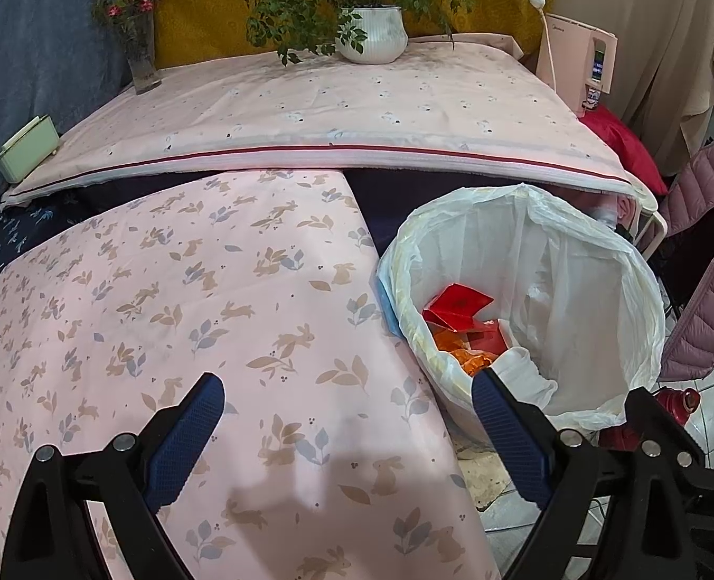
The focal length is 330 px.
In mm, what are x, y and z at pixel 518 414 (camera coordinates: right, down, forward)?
(46, 35, 79)

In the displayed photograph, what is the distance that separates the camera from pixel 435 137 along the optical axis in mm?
339

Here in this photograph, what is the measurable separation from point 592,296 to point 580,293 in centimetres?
1.7

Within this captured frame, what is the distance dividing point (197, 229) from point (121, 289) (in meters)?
0.107

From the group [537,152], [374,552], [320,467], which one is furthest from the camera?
[537,152]

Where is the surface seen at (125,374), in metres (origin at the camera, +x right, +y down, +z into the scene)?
(-0.190, 0.072, 0.212)

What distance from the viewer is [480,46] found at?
2.201ft

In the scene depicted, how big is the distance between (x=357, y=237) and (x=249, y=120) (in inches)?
10.16

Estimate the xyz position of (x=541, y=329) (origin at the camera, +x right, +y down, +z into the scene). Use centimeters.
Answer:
(24.0, 5.3, 37.3)

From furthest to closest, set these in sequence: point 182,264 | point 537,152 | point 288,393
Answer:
point 537,152
point 182,264
point 288,393

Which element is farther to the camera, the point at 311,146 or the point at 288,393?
the point at 311,146

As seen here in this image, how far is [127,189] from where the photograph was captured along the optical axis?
42.4cm

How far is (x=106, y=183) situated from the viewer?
0.416m

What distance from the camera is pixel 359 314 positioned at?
0.775 ft

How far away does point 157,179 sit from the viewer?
0.402 m

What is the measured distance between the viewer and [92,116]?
0.664 meters

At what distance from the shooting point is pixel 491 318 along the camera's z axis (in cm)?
42.4

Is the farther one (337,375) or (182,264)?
(182,264)

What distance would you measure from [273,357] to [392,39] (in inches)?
26.32

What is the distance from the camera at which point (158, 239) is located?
312 mm

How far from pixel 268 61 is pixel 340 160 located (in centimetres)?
60.4

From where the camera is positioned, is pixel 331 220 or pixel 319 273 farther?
pixel 331 220

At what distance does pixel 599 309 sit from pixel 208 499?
38.8cm
